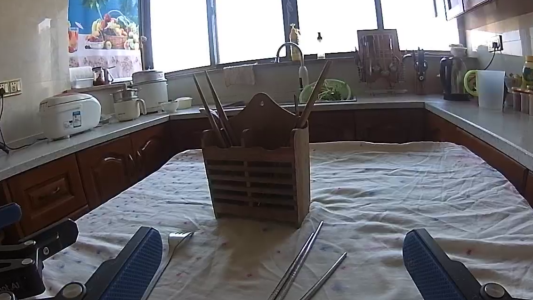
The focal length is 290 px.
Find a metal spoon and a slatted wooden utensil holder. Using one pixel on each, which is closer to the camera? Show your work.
Metal spoon: at (176, 239), depth ≈ 35.7 cm
Slatted wooden utensil holder: at (257, 179), depth ≈ 40.1 cm
Depths: 35.7 < 40.1
Answer: metal spoon
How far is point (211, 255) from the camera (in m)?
0.338
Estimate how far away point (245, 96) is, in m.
2.051
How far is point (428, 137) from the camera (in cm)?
123.8
